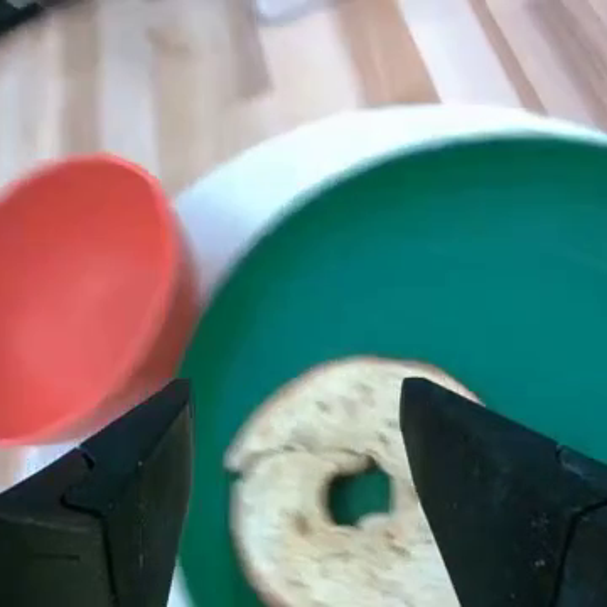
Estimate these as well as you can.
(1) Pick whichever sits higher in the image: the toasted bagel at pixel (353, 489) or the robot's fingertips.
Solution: The robot's fingertips
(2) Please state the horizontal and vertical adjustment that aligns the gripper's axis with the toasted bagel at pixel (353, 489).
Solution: 3 cm to the right, then 9 cm down
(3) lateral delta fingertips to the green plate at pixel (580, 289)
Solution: 13 cm to the right
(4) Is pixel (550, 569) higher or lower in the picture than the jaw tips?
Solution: Lower
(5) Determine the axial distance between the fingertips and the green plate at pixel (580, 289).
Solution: Roughly 12 cm
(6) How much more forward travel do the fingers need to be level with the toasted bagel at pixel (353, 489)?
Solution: Roughly 8 cm
